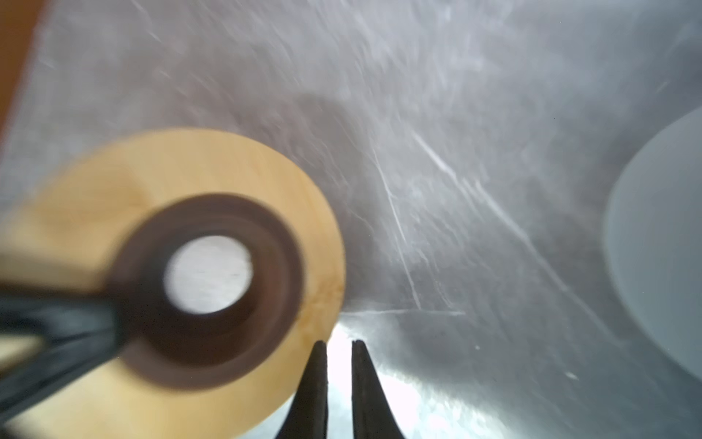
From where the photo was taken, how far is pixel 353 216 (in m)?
0.142

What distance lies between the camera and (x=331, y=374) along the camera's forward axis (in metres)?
0.137

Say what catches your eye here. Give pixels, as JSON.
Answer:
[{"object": "wooden ring", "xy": [227, 159]}, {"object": "translucent white jug", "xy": [661, 247]}]

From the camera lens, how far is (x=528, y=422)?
10.8 centimetres

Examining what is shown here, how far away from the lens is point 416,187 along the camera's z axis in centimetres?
13.3

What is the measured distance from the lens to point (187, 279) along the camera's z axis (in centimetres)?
17.5

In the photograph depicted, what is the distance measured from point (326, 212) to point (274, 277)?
1.23 inches

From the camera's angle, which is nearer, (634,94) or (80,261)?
(80,261)

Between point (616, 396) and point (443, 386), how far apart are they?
0.066m

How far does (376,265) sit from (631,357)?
0.356ft

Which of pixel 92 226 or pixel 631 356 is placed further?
pixel 631 356

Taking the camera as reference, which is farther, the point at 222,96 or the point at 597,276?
the point at 222,96

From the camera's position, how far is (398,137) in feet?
0.456

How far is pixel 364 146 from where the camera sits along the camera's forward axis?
0.145 metres

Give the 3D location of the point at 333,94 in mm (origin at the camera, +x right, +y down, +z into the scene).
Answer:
(-6, -69, 154)

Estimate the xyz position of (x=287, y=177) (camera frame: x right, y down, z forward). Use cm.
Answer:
(-2.0, -1.2, 9.0)

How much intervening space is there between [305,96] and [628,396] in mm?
206

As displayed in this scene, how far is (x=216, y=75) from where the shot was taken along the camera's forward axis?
0.187m
